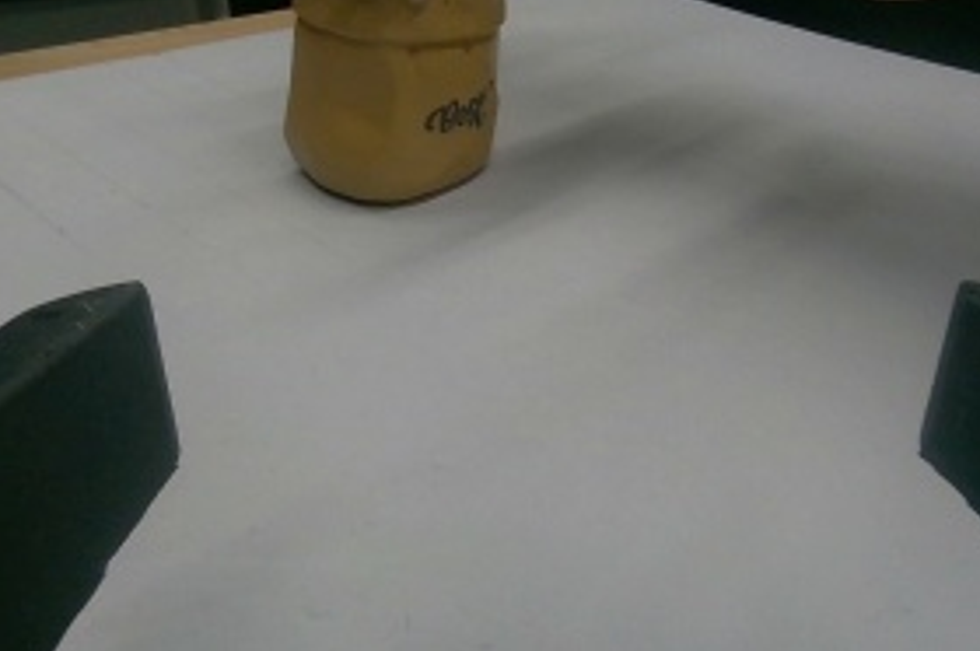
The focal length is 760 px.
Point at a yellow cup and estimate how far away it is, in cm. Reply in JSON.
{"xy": [393, 103], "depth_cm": 26.5}
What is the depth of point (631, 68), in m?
0.457
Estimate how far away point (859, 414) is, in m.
0.219
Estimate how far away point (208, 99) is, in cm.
36.0
